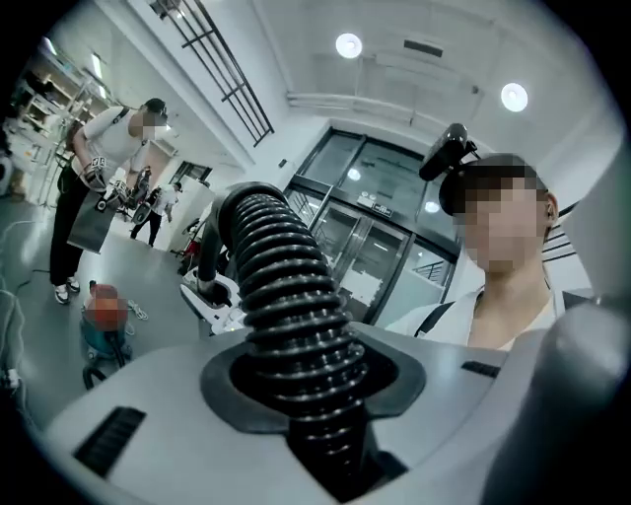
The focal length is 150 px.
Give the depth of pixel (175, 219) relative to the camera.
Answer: 2729 mm
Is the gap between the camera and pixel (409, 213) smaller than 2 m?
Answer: no
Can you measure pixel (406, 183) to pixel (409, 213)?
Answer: 706 mm
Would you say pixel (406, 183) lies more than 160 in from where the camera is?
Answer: no
